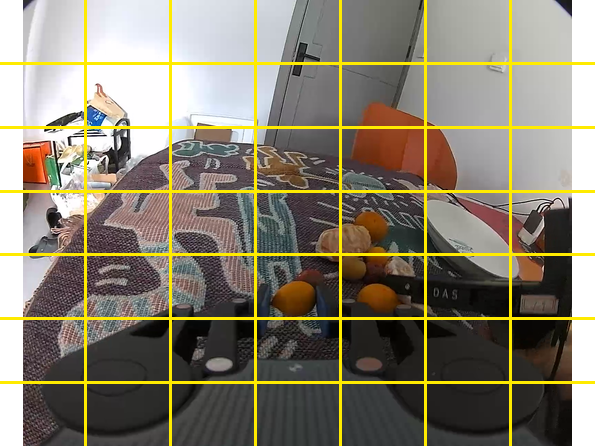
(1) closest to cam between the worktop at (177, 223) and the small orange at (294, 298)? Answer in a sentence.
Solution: Of the worktop at (177, 223) and the small orange at (294, 298), nearest the camera position is the small orange.
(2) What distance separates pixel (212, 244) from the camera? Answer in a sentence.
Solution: Pixel (212, 244) appears at a camera distance of 25.1cm.
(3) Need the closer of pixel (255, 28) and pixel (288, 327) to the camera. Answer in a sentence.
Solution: Looking at pixel (255, 28) and pixel (288, 327), the camera sits closer to pixel (288, 327).
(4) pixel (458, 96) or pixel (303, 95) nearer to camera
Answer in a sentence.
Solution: For pixel (458, 96) versus pixel (303, 95), closer to the camera is pixel (458, 96).
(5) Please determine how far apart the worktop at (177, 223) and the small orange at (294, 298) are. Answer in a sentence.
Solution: The straight-line distance between the worktop at (177, 223) and the small orange at (294, 298) is 18.8cm.
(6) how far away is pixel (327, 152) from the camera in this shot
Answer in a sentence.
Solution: Pixel (327, 152) is at a depth of 179.8cm.
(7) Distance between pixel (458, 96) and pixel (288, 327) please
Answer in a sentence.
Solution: distance from pixel (458, 96) to pixel (288, 327) is roughly 147.8cm
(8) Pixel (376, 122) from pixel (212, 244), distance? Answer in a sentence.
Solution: The distance from pixel (376, 122) to pixel (212, 244) is 73.8cm.
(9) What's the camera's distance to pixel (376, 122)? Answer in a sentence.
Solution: From the lens, pixel (376, 122) is about 77.5cm away.
